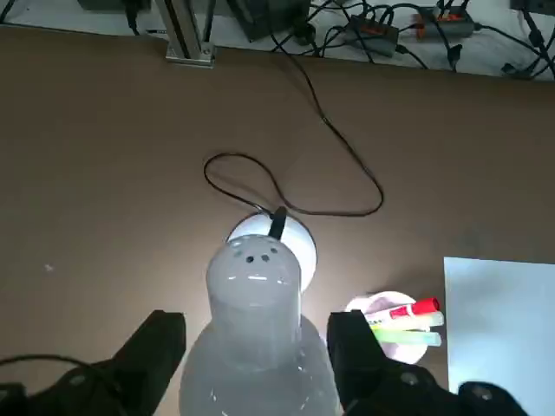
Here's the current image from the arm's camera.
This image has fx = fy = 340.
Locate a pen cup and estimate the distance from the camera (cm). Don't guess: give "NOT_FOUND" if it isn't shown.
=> <404, 352>, 41.9 cm
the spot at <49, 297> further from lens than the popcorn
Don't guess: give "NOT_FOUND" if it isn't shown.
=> NOT_FOUND
